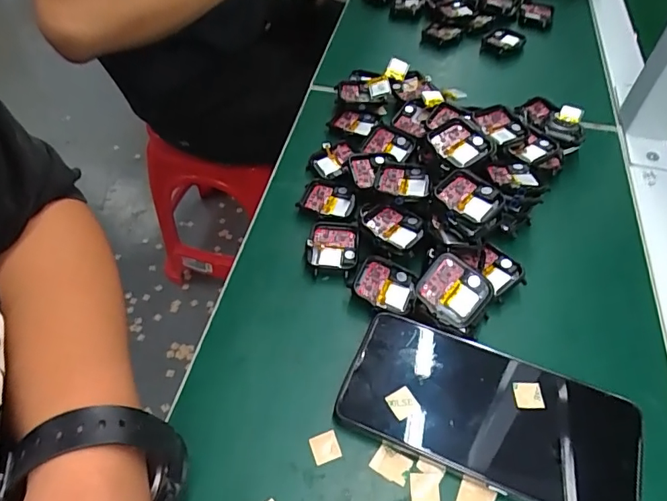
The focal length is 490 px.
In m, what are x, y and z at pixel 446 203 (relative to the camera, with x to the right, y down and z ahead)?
(0.077, -0.032, 0.336)

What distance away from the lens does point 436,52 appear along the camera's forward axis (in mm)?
541

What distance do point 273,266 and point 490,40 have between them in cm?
37.1

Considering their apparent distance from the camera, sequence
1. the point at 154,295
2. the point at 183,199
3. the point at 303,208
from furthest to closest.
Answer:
the point at 183,199 > the point at 154,295 > the point at 303,208

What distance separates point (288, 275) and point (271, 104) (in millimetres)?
426

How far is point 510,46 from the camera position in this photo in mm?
540

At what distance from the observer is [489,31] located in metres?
0.547

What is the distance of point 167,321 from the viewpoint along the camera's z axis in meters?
1.141

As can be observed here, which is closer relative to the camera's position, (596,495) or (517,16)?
(596,495)

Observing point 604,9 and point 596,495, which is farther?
point 604,9

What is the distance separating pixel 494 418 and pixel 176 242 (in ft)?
3.014

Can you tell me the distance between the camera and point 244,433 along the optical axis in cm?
28.6

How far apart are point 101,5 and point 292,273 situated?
37.5cm

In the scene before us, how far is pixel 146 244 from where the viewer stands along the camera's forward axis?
1267mm

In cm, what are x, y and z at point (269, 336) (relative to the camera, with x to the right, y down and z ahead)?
(-4.2, 5.7, 32.5)

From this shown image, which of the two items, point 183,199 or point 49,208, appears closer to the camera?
point 49,208

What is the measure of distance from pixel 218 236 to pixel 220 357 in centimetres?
100.2

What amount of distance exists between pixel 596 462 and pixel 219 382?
218 millimetres

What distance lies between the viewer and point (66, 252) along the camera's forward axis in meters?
0.319

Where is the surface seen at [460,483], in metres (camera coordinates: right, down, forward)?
(0.069, 0.127, 0.267)

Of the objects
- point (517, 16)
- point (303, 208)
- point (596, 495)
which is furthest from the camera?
point (517, 16)

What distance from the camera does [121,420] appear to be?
0.221 meters

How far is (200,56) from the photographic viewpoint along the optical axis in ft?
2.226
